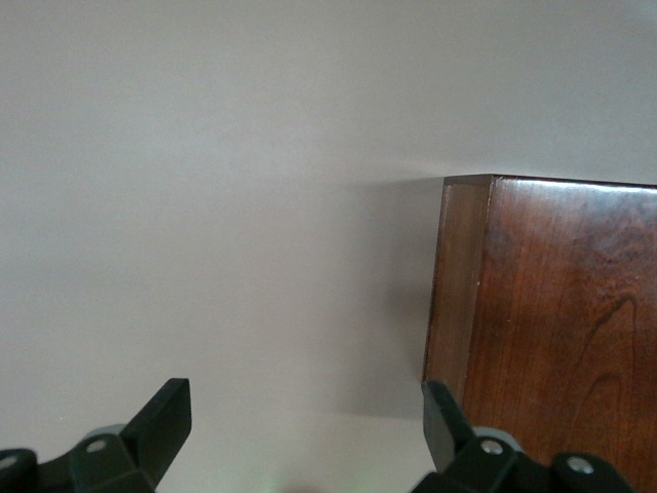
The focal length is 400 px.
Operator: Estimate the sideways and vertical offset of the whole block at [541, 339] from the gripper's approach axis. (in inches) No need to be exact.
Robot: right by 9 inches and down by 2 inches
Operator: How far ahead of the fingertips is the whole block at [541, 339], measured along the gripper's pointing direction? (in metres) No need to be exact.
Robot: 0.26 metres
